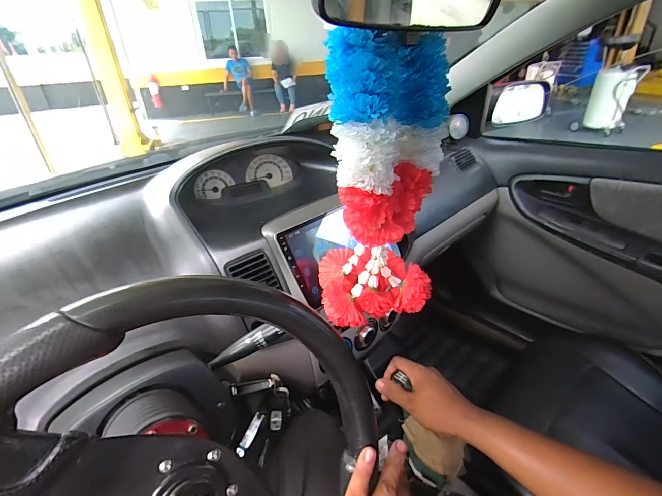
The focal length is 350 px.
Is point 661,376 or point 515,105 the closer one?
point 661,376

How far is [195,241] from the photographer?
533 mm

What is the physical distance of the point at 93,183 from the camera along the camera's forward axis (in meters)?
0.709

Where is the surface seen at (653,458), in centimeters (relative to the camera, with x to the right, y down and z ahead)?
(58.1, 37.9, 63.8)

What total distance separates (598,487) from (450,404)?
0.525ft

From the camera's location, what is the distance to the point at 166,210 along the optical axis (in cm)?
57.6

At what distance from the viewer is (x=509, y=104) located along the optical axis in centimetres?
146.2

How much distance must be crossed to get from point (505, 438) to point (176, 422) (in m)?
0.371

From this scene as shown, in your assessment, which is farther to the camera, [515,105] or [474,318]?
[515,105]

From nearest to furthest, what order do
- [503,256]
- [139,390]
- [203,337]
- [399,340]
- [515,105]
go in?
[139,390], [203,337], [503,256], [399,340], [515,105]

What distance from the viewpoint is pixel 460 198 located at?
90.1 centimetres

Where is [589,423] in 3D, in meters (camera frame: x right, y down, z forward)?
(0.485, 0.329, 0.664)

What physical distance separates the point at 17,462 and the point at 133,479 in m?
0.076

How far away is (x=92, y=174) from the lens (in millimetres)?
721

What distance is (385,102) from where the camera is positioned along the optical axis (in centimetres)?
32.4

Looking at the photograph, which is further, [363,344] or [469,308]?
[469,308]

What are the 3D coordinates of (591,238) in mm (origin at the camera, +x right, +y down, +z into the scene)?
(637, -24, 866)

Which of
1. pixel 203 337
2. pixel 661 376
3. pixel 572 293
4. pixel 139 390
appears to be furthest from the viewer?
pixel 572 293

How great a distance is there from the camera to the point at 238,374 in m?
0.528

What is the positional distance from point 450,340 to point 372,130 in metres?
1.074

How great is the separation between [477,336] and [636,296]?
1.417 ft

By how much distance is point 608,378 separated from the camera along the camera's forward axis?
0.758 metres

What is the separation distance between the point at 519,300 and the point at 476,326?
15.3 centimetres
